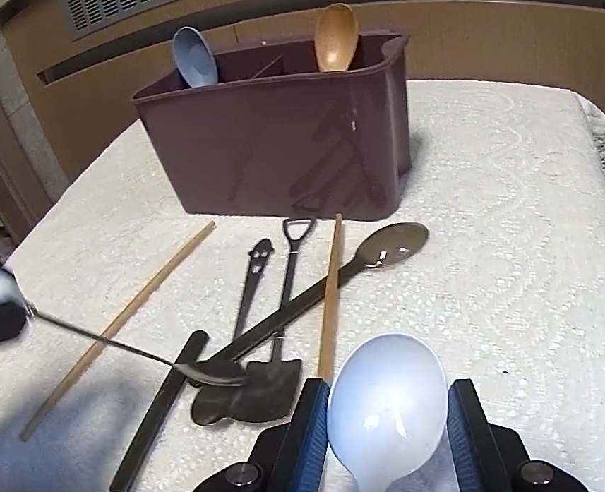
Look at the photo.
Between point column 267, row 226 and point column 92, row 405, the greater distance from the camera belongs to point column 267, row 226.
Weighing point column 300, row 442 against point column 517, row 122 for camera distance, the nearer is point column 300, row 442.
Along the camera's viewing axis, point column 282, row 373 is 8.3 inches out.
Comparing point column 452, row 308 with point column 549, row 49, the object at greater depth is point column 549, row 49.
